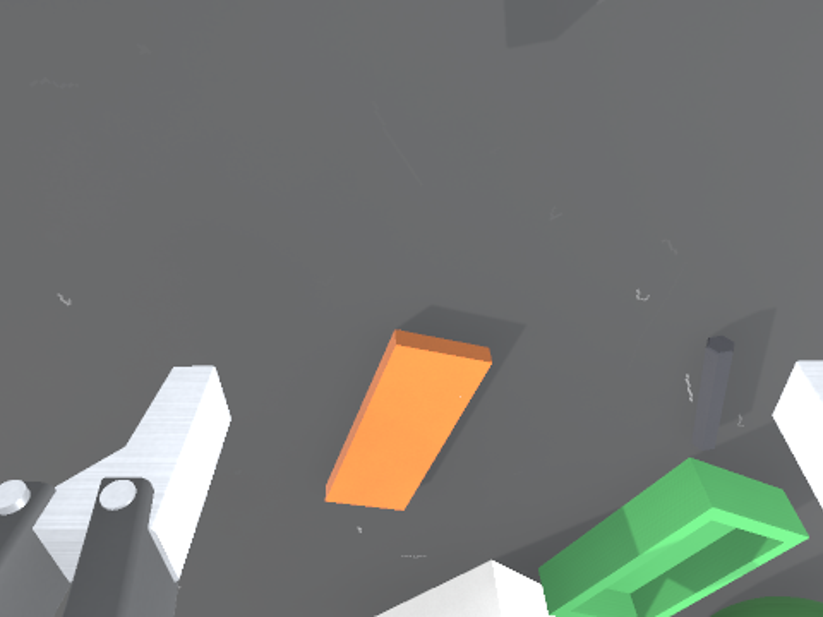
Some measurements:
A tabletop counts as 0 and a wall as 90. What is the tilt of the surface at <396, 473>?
0 degrees
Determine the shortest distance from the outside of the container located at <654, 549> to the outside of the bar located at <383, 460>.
0.07 m
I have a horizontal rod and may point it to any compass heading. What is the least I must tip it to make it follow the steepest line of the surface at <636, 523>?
90 degrees
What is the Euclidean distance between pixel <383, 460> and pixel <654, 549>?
0.09 m
